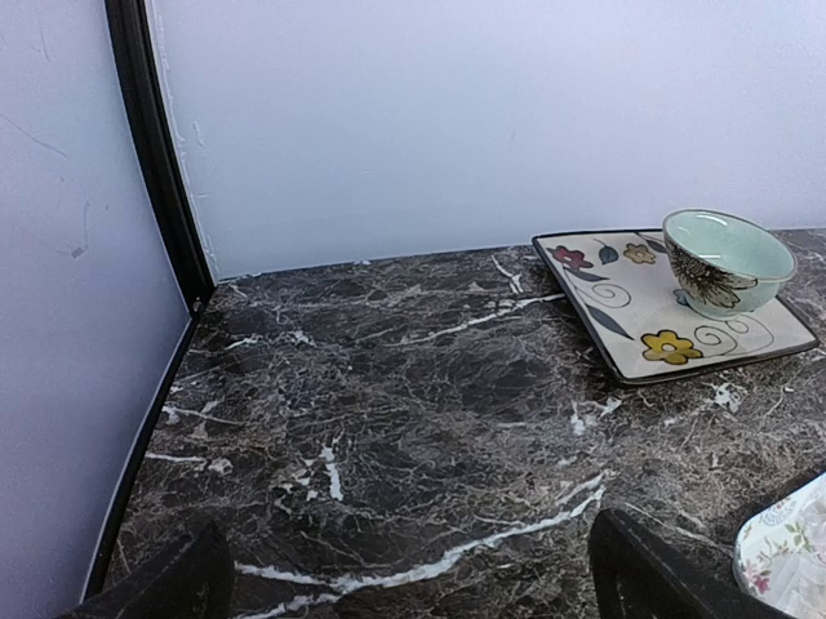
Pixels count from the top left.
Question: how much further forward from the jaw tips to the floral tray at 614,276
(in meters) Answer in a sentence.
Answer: The approach depth from the fingertips to the floral tray at 614,276 is about 0.29m.

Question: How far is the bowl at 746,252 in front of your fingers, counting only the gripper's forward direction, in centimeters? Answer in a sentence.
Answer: Depth-wise, along the approach, the bowl at 746,252 lies in front of the fingers by 24cm.

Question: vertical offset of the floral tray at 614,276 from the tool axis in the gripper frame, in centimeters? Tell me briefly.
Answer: Shift 3cm down.

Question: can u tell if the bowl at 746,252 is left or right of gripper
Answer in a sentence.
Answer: Horizontally, the bowl at 746,252 is offset from the gripper to the right.

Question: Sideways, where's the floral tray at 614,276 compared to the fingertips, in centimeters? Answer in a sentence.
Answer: The TCP must translate sideways to align with the floral tray at 614,276, by 19cm right.

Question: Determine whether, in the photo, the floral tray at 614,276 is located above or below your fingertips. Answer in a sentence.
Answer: The floral tray at 614,276 appears above the fingertips in the photo.

